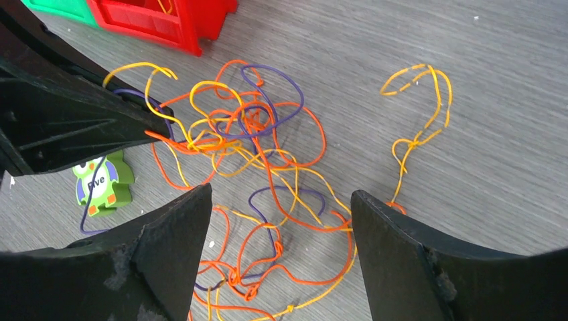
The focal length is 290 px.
Report fingertip-to-small green toy near column 115, row 176 range. Roughly is fine.
Approx. 19 centimetres
The red bin near column 192, row 19: how far in front of the fingers, along the direction the hand points? Roughly is fine.
Approx. 14 centimetres
Which direction and how far sideways to align the fingertips with the red bin near column 192, row 19? Roughly is fine.
Left 7 centimetres
